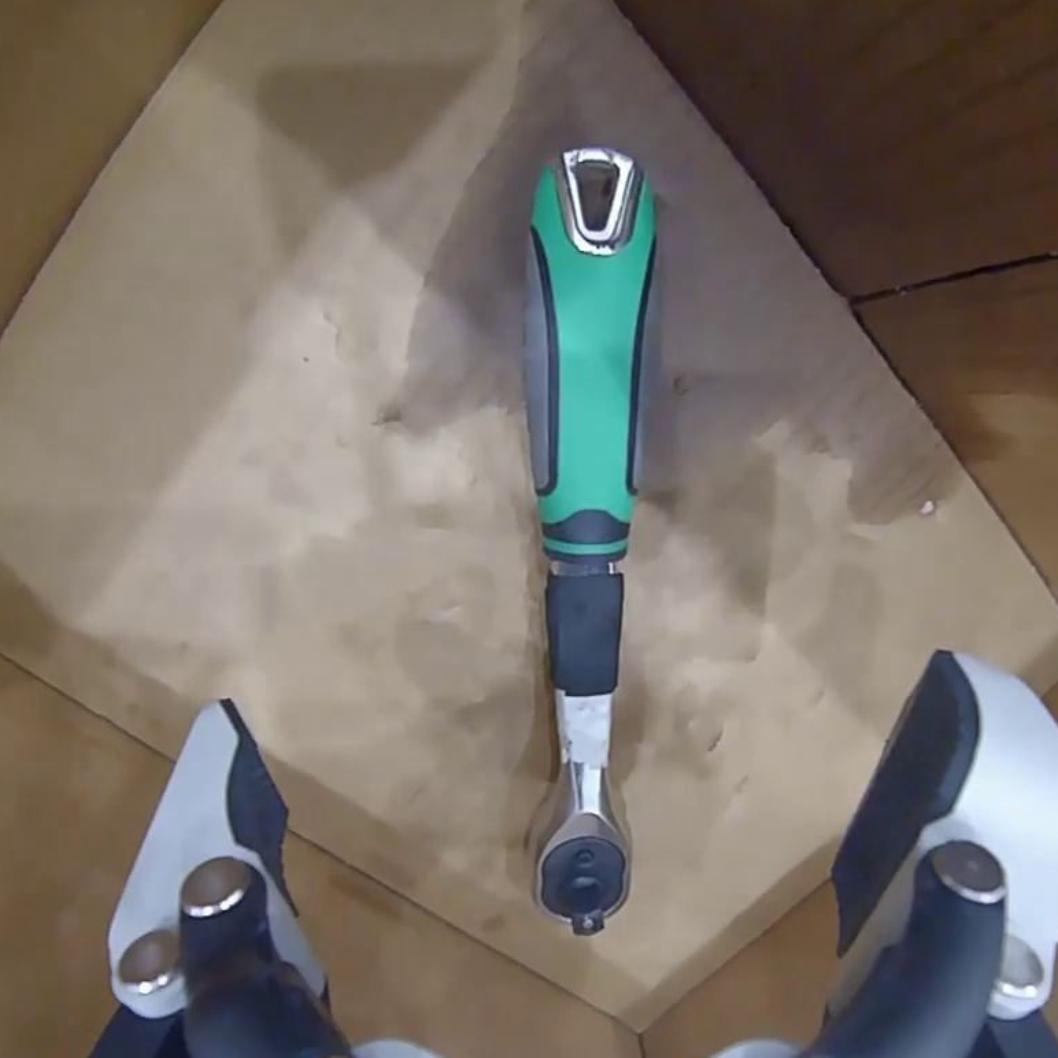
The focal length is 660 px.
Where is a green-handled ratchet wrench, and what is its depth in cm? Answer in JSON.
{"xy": [594, 215], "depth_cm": 13.1}
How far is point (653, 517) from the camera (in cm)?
18.1
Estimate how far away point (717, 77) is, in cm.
12.8
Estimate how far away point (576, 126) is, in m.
0.144
